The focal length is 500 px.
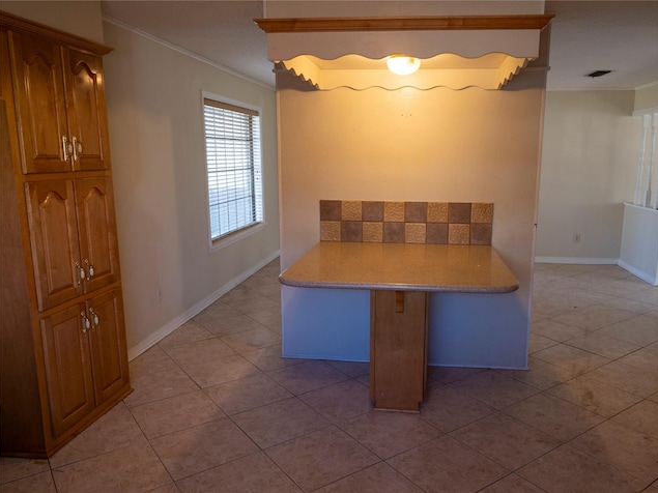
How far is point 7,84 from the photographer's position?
6.84 ft

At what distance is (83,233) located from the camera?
256cm

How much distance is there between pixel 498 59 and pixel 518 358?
192cm

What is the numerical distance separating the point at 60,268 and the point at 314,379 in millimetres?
1641

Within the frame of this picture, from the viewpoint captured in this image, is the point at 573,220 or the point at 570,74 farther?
the point at 573,220

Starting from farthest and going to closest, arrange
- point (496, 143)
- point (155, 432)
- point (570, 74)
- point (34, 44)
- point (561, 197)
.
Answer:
point (561, 197) > point (570, 74) > point (496, 143) > point (155, 432) > point (34, 44)

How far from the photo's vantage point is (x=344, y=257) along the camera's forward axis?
2830 mm

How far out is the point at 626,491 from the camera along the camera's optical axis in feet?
7.10

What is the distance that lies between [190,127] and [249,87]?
161cm

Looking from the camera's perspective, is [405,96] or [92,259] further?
[405,96]

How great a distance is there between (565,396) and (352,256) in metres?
1.54

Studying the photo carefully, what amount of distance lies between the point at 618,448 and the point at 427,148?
1.96 m

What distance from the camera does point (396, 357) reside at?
9.02ft

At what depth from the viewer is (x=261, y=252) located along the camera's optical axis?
6.37 metres

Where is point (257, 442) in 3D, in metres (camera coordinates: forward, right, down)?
(2.52, -0.36, 0.99)

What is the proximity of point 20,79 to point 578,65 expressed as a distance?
450cm

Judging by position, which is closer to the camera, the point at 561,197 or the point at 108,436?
the point at 108,436

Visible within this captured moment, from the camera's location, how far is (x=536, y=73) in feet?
9.85

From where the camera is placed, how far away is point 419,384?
9.09ft

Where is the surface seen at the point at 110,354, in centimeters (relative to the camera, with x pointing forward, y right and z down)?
(283, -124, 61)

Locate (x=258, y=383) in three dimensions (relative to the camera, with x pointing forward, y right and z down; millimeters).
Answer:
(3185, -448, 874)

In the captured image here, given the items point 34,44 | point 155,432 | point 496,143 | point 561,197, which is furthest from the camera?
point 561,197

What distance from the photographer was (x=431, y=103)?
314cm
